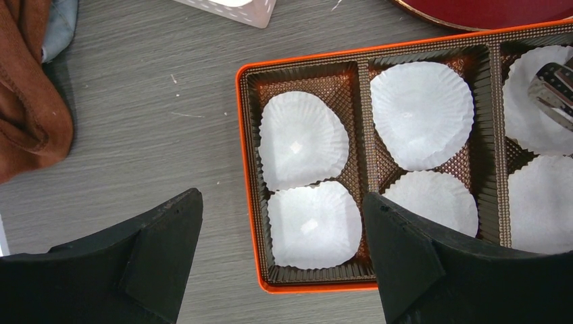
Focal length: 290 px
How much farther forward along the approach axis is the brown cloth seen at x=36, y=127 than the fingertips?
14 cm
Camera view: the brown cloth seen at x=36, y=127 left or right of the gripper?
left
